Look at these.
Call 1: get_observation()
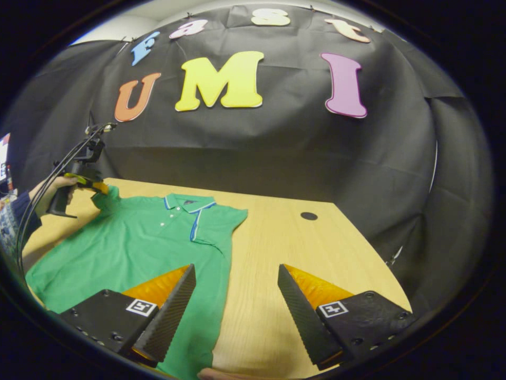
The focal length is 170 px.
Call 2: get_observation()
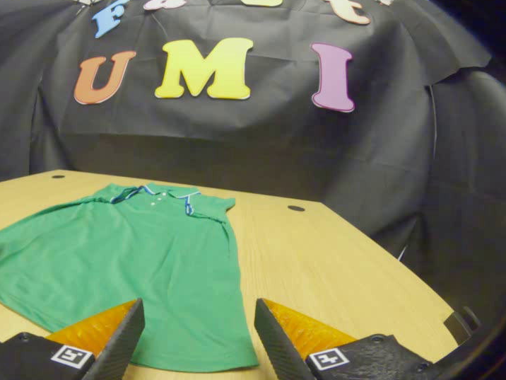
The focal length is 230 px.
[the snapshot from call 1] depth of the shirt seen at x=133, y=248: 255 mm
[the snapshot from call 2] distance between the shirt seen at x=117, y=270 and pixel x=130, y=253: 45 mm
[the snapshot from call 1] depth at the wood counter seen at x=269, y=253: 311 mm
